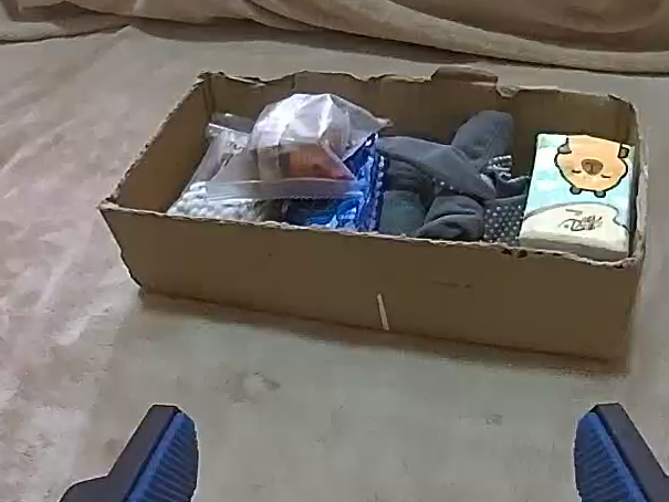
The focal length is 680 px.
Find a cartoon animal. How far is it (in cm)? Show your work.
Pixel: (595, 165)
Opposite edges: (555, 161), (628, 171)
Apparent span = √((628 − 555)² + (171 − 161)²) = 74 px
Actual span ≈ 3.3 cm
Distance = focal length × actual span ÷ apparent span = 680 × 3.3 ÷ 74 = 30.3 cm
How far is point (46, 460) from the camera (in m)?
0.297
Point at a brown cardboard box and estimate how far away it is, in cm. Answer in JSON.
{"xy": [497, 294], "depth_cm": 28.3}
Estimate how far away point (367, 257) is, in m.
0.285
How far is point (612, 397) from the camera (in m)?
0.288
